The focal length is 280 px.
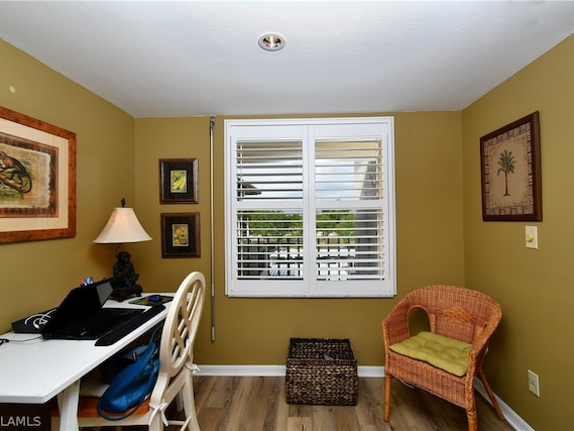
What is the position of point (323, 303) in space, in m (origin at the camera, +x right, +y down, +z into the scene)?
(0.32, 0.77, 2.43)

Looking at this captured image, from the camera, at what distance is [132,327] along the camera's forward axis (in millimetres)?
1482

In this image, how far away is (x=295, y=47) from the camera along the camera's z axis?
1.50m

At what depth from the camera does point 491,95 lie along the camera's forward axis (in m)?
1.97

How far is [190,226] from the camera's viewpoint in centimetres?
250

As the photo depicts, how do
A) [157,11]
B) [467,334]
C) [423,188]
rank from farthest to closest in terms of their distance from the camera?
1. [423,188]
2. [467,334]
3. [157,11]

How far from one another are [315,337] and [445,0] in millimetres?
2386

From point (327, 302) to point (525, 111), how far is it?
6.35 ft

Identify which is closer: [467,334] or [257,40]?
[257,40]

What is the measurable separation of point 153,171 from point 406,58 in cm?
218

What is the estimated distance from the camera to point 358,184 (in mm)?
2410

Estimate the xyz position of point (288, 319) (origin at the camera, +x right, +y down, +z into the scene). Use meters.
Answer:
(0.01, 0.92, 2.44)

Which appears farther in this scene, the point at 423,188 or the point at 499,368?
the point at 423,188

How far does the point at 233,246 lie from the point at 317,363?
45.5 inches

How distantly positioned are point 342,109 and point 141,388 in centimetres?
231

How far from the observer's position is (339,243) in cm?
238

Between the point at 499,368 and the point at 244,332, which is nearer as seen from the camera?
the point at 499,368

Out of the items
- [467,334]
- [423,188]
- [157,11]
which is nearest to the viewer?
[157,11]

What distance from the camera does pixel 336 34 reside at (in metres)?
1.39

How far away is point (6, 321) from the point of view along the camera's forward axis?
56.5 inches

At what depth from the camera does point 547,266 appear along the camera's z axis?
154 centimetres

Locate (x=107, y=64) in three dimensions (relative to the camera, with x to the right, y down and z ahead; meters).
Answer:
(-1.07, -0.90, 1.68)

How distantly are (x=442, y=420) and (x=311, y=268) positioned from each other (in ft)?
4.46
